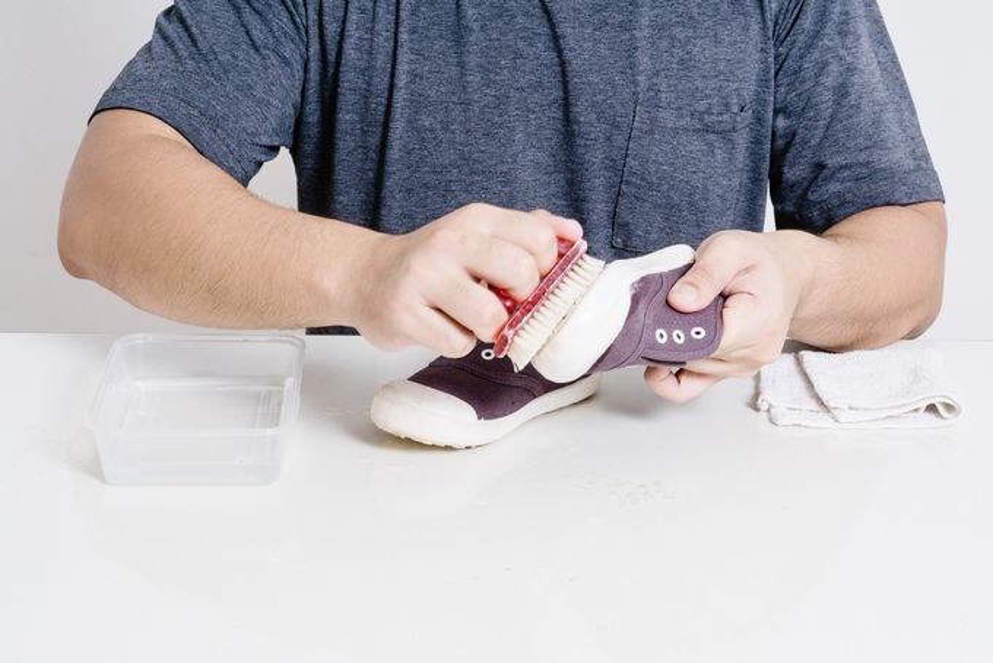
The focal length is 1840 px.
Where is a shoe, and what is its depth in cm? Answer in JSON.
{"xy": [470, 399], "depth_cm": 130.1}
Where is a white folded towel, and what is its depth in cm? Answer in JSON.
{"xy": [859, 389], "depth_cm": 137.8}
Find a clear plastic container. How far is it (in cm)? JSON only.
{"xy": [197, 408], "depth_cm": 136.6}
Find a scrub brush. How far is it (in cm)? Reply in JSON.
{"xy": [546, 304], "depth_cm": 120.3}
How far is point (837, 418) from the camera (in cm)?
134.8
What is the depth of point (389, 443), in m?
1.306
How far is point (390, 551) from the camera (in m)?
1.168
